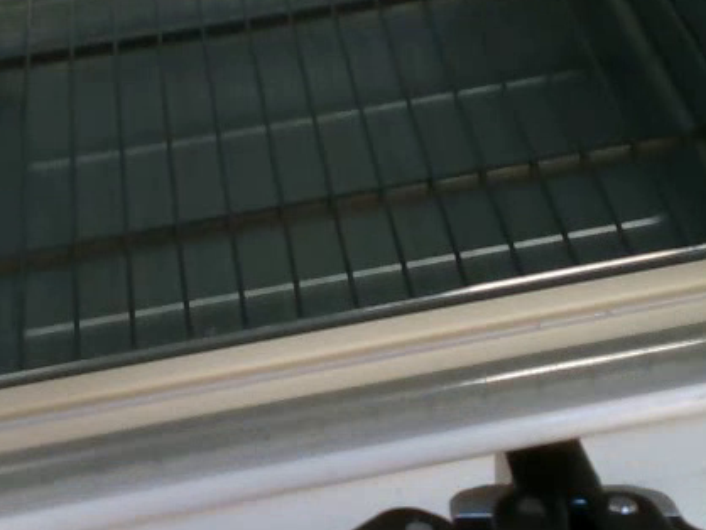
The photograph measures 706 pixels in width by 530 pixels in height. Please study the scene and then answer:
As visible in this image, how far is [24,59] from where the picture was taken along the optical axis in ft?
1.849

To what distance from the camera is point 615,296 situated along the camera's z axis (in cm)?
42.7

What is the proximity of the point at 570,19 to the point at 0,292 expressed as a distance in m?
0.321

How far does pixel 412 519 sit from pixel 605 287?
1.025 feet

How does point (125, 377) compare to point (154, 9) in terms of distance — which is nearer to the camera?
point (125, 377)

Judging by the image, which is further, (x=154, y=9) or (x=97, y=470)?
(x=154, y=9)

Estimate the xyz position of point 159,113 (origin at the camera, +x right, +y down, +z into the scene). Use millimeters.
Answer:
(-99, -78, 530)

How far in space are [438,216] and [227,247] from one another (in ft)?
0.324

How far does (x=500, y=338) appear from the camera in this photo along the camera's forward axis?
0.423m

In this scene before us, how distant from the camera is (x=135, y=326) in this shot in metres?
0.443

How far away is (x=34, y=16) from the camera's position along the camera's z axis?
58.4cm

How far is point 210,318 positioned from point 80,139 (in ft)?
0.458

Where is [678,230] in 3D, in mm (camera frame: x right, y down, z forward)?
(145, -15, 458)

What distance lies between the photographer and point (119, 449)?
0.416m

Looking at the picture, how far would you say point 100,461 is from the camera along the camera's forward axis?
415 millimetres

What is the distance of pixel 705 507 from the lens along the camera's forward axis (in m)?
0.404

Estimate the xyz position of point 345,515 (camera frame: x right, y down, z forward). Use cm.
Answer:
(-0.3, 10.2, 41.0)

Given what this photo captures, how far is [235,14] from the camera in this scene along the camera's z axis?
0.572 metres

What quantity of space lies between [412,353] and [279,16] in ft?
0.778

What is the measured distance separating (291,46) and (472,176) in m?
0.135
